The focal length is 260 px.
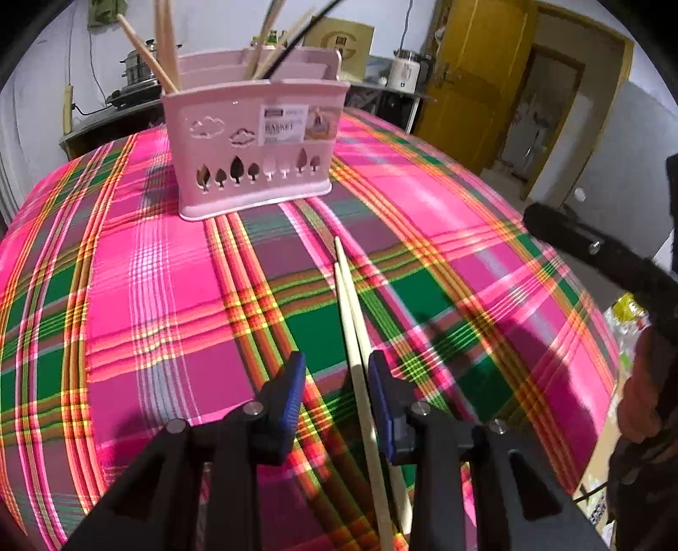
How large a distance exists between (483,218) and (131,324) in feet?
1.168

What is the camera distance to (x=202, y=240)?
0.577ft

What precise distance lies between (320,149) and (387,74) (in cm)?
138.8

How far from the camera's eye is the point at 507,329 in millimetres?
171

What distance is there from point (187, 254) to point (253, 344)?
0.289 feet

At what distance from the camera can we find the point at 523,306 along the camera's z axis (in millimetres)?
191

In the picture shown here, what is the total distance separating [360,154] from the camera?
1.037ft

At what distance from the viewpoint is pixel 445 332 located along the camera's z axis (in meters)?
0.161

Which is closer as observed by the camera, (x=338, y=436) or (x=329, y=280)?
(x=338, y=436)

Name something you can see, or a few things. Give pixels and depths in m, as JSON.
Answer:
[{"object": "plaid tablecloth", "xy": [148, 276], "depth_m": 0.147}, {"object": "pink utensil basket", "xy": [254, 148], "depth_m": 0.174}]

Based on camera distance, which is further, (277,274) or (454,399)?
(277,274)

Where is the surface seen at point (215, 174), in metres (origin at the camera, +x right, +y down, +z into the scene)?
(-0.094, -0.091, 0.174)

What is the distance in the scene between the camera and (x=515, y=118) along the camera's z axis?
218.4 centimetres

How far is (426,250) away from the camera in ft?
0.681

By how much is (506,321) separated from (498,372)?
50 mm

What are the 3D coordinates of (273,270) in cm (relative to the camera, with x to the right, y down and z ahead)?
(-4.1, -1.4, 16.9)

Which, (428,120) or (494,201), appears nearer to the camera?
(494,201)

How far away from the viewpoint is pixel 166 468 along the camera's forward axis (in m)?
0.045
